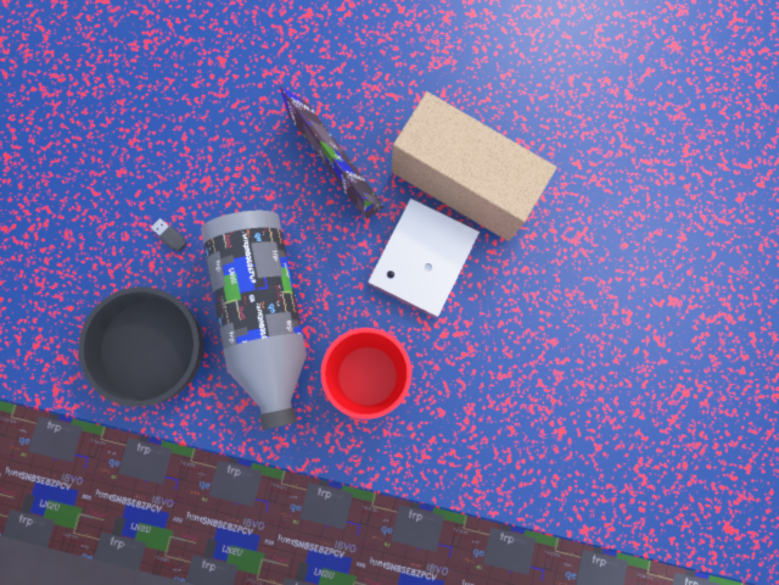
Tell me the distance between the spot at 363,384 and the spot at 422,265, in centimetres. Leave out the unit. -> 11.9
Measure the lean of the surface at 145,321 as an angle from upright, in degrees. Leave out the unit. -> 90
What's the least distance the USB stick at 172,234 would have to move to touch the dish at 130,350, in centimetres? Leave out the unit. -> 4.2
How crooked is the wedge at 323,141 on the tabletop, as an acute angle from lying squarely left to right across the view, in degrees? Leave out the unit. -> 54
